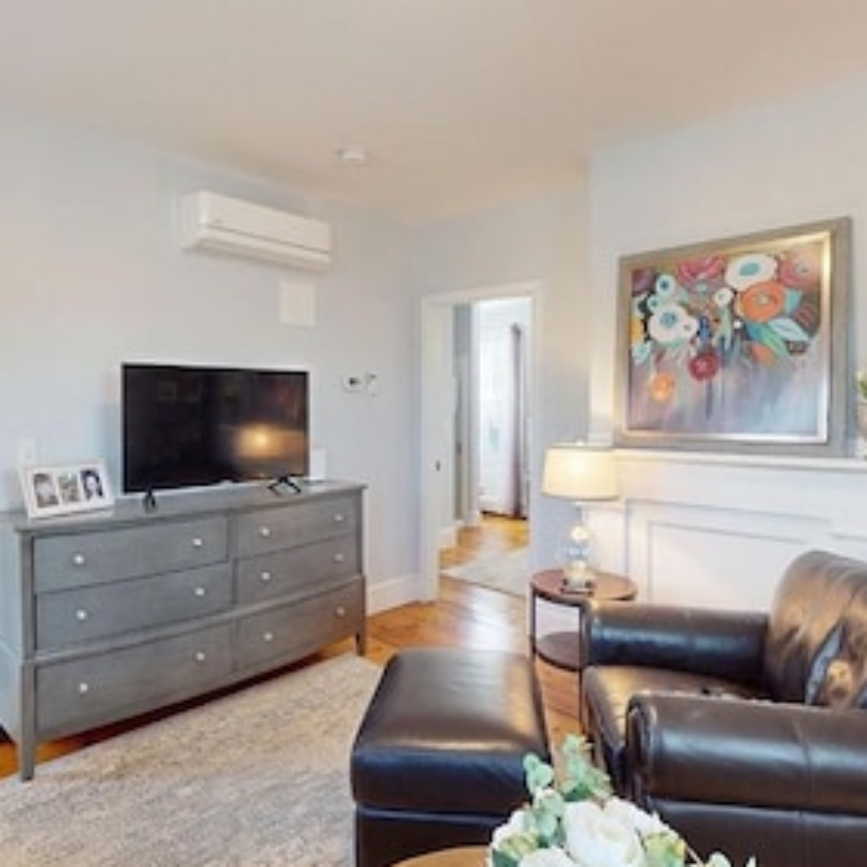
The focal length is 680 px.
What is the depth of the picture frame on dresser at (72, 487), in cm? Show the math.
Opposite edges: (21, 493), (110, 483)
Actual size ≈ 36.8 cm
Apparent size = √((110 − 21)² + (493 − 483)²) = 90 px
Distance = focal length × actual size ÷ apparent size = 680 × 36.8 ÷ 90 = 278.0 cm
